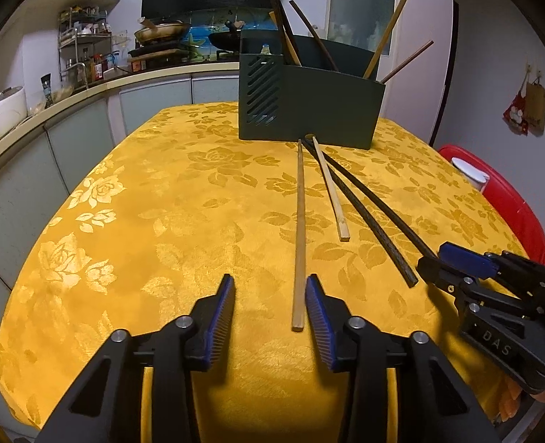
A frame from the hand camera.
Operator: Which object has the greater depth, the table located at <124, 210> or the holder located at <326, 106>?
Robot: the holder
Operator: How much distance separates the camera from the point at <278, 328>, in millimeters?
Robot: about 111 mm
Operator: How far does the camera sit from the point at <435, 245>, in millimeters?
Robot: about 167 mm
